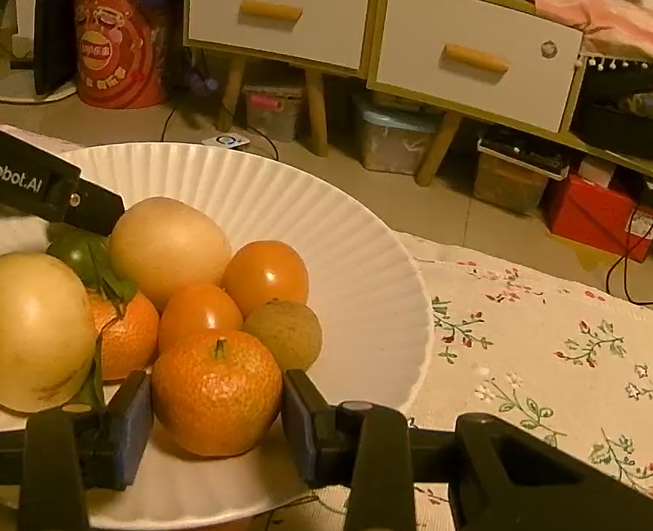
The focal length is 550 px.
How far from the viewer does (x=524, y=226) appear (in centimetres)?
106.4

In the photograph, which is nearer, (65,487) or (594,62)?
(65,487)

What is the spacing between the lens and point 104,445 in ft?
0.307

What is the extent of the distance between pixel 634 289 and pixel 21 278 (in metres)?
1.059

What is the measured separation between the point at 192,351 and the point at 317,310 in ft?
0.303

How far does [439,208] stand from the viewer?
106.1 centimetres

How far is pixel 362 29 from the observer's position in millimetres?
962

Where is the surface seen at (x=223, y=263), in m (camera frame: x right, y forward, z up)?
(-0.040, 0.215, 0.001)

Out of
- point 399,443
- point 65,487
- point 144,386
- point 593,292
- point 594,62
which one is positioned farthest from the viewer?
point 594,62

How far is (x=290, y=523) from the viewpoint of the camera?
167mm

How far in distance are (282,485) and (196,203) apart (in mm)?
168

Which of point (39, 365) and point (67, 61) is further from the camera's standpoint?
point (67, 61)

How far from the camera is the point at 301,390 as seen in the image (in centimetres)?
12.6

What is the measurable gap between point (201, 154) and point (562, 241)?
94.0 cm

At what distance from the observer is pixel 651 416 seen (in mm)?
230

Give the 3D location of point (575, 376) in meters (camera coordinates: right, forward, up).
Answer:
(0.123, 0.246, -0.053)

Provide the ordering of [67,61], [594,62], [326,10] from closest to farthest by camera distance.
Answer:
[594,62] → [326,10] → [67,61]

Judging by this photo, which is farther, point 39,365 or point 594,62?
point 594,62

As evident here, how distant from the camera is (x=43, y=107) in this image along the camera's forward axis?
1212 millimetres

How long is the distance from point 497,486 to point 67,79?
147.4cm

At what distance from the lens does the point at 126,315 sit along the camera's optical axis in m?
0.184

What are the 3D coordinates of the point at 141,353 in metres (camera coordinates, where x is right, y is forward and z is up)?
(-0.065, 0.187, -0.032)

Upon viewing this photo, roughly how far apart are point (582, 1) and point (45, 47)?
1.172 meters
